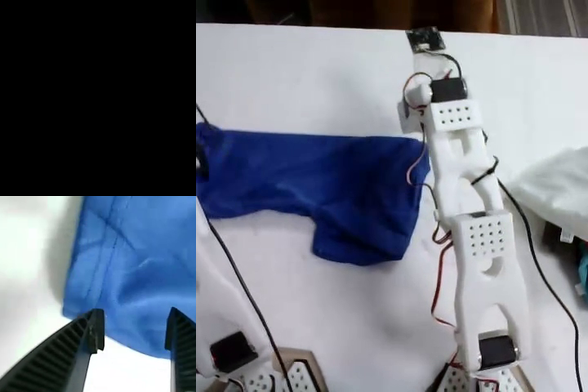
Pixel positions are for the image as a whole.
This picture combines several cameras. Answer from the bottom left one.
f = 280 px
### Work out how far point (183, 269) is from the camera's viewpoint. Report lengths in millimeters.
Its depth is about 166 millimeters.

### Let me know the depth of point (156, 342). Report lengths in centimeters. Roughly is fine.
Estimated at 19 centimeters.

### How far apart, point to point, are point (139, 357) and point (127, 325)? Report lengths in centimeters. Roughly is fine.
Somewhere around 4 centimeters.

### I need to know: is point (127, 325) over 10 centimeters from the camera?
Yes

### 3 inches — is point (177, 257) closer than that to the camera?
No

